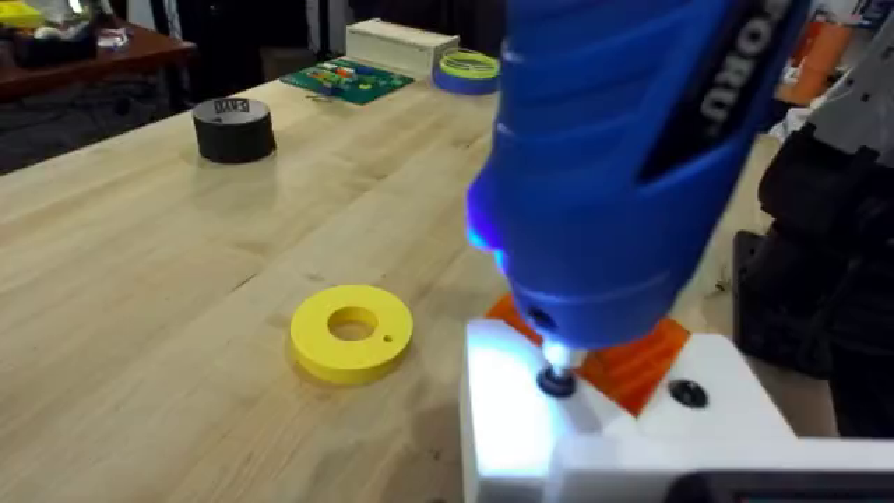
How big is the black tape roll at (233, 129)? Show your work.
Physical size ≈ 8.2 cm
Edges: (196, 135), (272, 124)
Apparent size = √((272 - 196)² + (135 - 124)²) = 77 px
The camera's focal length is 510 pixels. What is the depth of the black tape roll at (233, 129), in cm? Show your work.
Distance = focal length × physical size / apparent size = 510 × 8.2 / 77 = 54.3 cm
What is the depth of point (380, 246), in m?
0.479
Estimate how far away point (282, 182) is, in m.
0.557
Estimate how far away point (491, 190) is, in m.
0.122
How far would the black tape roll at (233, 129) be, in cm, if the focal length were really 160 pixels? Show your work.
Distance = focal length × physical size / apparent size = 160 × 8.2 / 77 = 17.0 cm
